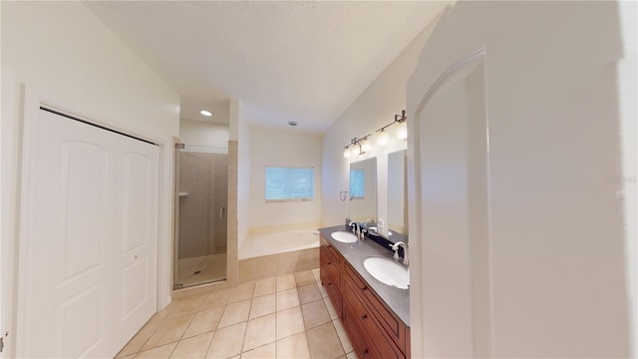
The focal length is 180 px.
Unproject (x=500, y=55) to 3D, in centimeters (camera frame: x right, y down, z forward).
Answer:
(29, -19, 28)

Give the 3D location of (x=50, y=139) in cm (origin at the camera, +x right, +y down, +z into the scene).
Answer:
(-155, -23, 102)

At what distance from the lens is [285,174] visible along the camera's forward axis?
359cm

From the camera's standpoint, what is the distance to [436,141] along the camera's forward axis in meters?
0.45

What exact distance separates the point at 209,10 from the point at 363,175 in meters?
1.89

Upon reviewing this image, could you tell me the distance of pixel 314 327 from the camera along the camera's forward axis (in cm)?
169

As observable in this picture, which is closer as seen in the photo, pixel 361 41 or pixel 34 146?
pixel 34 146

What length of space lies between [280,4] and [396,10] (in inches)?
29.7

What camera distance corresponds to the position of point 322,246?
2.23 meters

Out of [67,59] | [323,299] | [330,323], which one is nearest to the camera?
[67,59]

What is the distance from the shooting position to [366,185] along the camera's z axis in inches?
81.0

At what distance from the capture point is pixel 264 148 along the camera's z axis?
3.45m

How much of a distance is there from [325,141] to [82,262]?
310cm

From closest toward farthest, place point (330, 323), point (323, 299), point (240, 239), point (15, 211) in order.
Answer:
point (15, 211)
point (330, 323)
point (323, 299)
point (240, 239)

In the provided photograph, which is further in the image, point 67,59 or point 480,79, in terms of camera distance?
point 67,59

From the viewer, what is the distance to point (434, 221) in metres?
0.46

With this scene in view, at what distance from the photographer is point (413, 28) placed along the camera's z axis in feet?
4.26

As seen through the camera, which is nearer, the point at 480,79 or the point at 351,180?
the point at 480,79

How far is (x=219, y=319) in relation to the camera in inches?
71.5

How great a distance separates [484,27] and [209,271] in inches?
131

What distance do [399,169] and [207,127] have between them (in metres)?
3.09

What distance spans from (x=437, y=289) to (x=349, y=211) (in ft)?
6.44

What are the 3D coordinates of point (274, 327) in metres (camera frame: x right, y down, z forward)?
(-0.43, 1.42, 1.71)
